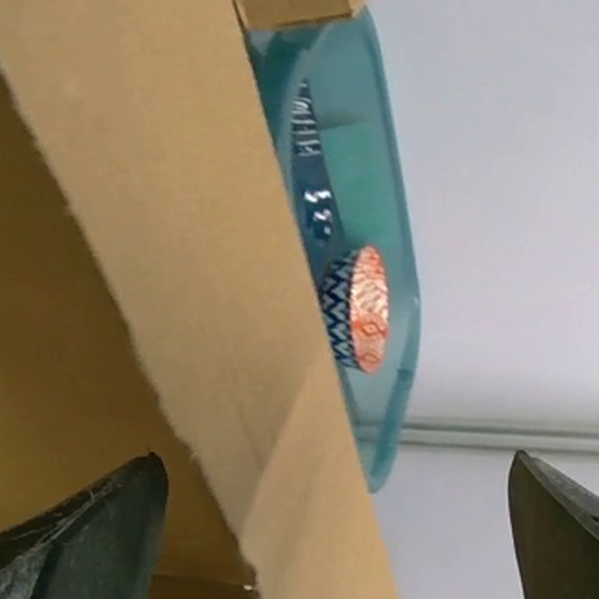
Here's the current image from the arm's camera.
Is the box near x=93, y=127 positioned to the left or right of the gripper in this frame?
left
